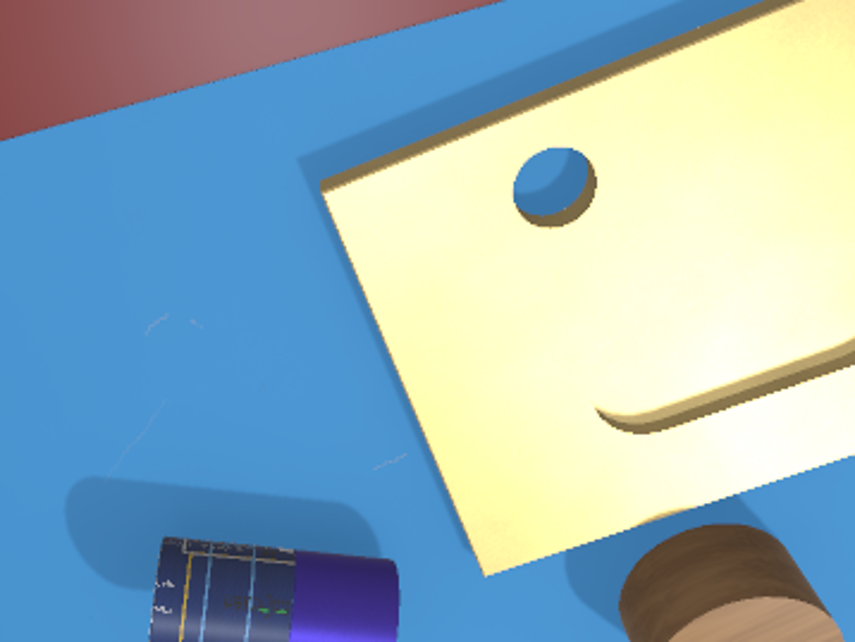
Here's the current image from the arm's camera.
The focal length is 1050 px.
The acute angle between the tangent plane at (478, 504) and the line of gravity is 90°.
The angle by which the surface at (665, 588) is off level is 90°.
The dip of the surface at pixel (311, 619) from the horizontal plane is 37°.
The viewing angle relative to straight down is 27°.
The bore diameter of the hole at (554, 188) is 18 mm.
